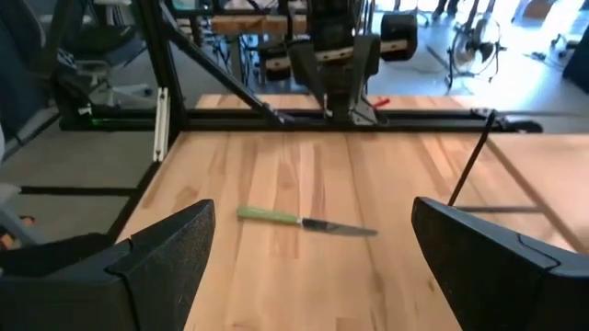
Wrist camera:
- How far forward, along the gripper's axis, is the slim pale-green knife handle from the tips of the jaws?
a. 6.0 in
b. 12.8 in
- b
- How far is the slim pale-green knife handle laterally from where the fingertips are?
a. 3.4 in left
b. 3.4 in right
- a
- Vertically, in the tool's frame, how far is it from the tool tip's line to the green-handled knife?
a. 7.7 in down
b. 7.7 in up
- a
